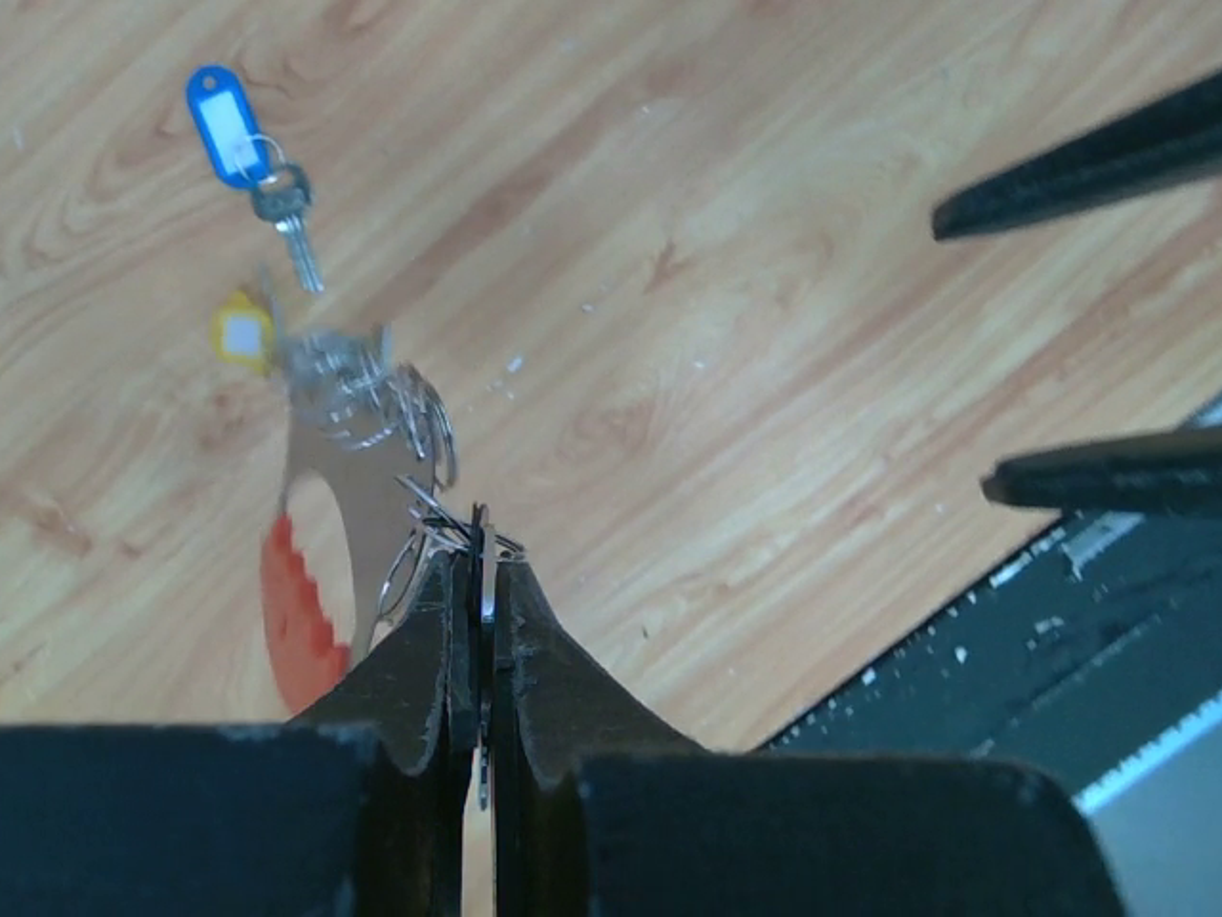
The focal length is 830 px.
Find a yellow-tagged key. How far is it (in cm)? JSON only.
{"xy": [243, 331], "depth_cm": 34.5}
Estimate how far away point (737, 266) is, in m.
0.35
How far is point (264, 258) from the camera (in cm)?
34.0
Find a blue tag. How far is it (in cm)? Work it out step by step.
Pixel: (224, 127)
Edges: (198, 72), (256, 184)
Apparent span = √((256 − 198)² + (184 − 72)²) = 126 px
Physical span ≈ 4.8 cm
Depth = focal length × physical span / apparent span = 830 × 4.8 / 126 = 31.6 cm
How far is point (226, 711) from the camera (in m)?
0.38
